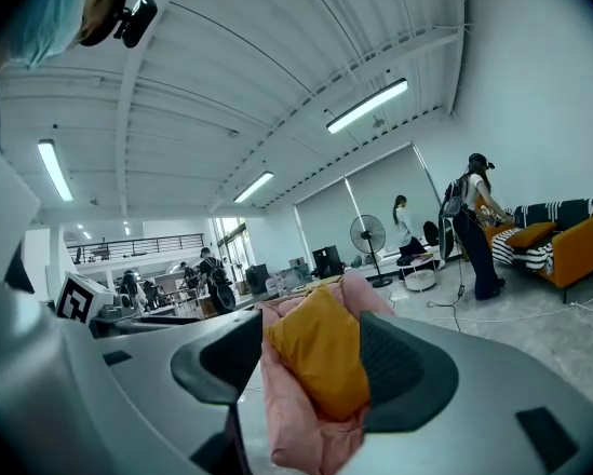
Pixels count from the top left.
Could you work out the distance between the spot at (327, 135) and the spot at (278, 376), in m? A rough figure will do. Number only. 3.25
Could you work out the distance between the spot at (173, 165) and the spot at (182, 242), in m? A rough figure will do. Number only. 4.59
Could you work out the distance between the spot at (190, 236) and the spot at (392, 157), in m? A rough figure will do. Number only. 7.27
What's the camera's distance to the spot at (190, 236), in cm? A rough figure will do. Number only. 597
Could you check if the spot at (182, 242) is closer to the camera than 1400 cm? Yep
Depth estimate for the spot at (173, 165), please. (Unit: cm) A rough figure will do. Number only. 216
